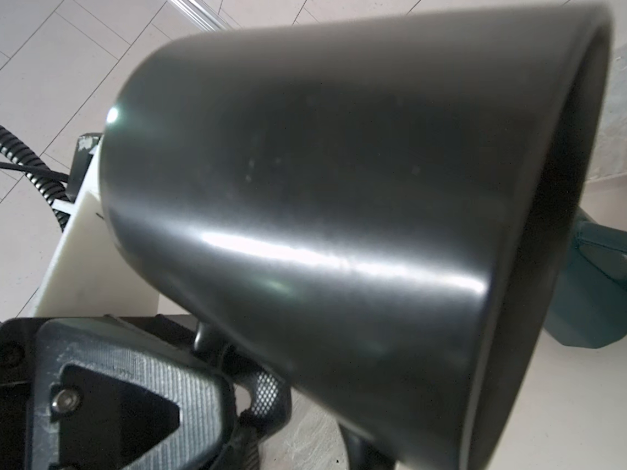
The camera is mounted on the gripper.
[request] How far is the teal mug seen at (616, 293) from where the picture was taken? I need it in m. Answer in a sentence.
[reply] In camera coordinates, the teal mug seen at (616, 293) has a depth of 0.246 metres.
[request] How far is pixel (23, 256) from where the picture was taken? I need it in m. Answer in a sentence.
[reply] In camera coordinates, pixel (23, 256) has a depth of 0.683 metres.
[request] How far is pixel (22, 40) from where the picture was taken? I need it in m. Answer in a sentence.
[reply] In camera coordinates, pixel (22, 40) has a depth of 0.711 metres.
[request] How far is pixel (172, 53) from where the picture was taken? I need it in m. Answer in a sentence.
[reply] In camera coordinates, pixel (172, 53) has a depth of 0.096 metres.
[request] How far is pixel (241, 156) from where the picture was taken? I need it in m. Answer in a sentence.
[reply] In camera coordinates, pixel (241, 156) has a depth of 0.072 metres.
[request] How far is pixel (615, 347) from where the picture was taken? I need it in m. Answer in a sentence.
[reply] In camera coordinates, pixel (615, 347) has a depth of 0.259 metres.
